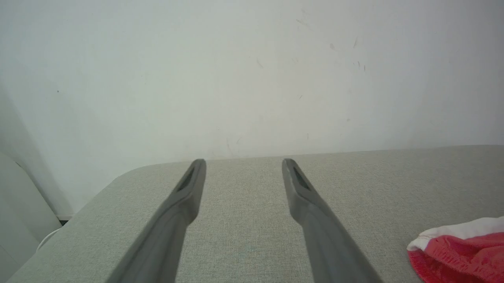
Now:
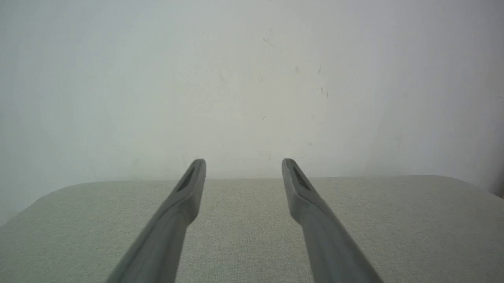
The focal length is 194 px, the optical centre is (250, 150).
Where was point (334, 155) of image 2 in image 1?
[373, 130]
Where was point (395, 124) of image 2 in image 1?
[440, 93]
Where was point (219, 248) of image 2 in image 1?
[272, 204]
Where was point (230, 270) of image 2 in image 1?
[284, 219]
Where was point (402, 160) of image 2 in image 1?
[448, 132]
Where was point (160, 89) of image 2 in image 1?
[204, 78]
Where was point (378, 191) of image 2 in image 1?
[421, 159]
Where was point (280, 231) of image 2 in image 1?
[325, 192]
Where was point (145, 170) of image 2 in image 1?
[194, 153]
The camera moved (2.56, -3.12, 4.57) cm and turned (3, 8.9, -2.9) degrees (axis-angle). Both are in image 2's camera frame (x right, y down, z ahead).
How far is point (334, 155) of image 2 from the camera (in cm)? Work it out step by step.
Same point in image 1: (373, 130)
Lens distortion: small
Corrected for the turn = (373, 130) rotated by (-3, -8.9, 2.9) degrees = (334, 146)
Parallax in y = 146 - 155 = -9 px, too small to triangulate
Estimated depth ~ 64.9 cm
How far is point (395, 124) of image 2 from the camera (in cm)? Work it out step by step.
Same point in image 1: (440, 93)
Lens distortion: too large to triangulate
Estimated depth ~ 62.3 cm
